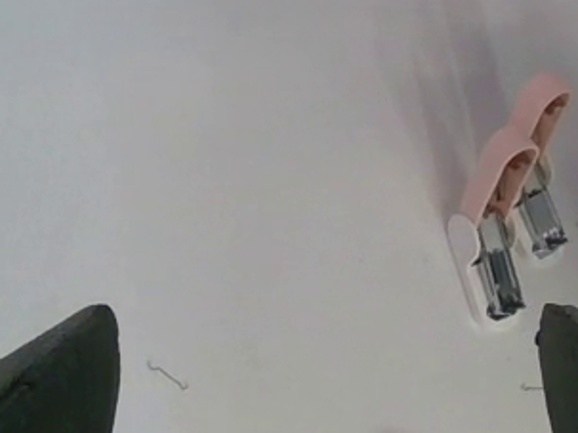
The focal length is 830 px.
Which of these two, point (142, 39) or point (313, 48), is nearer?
point (142, 39)

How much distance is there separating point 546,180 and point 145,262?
8.56 inches

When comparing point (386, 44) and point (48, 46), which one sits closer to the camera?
point (48, 46)

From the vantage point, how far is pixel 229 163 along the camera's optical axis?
1.325 ft

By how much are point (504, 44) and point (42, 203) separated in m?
0.269

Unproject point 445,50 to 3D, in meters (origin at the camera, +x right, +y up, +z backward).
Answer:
(0.087, 0.092, -0.455)

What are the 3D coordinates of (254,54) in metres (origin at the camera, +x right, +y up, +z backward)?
(-0.017, 0.082, -0.418)

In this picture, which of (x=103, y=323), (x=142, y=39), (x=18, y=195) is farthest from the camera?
(x=142, y=39)

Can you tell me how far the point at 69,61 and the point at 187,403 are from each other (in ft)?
0.545

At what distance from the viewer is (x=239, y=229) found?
1.309 ft

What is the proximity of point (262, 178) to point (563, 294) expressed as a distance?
0.183 meters

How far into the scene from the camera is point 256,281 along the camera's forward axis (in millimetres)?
397

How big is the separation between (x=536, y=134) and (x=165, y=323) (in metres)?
0.206

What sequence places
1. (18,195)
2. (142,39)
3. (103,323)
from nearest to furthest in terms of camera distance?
1. (103,323)
2. (18,195)
3. (142,39)

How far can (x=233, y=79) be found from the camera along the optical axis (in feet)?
1.353

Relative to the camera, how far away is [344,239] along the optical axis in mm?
416

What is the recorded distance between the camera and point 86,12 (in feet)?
1.298

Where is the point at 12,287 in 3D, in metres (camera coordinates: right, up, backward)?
(-0.119, -0.030, -0.362)

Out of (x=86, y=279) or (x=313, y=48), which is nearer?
(x=86, y=279)

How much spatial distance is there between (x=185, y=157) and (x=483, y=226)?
156 millimetres

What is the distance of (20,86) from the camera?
379mm

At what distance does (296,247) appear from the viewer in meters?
0.407

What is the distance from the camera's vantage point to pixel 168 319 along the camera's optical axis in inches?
14.99
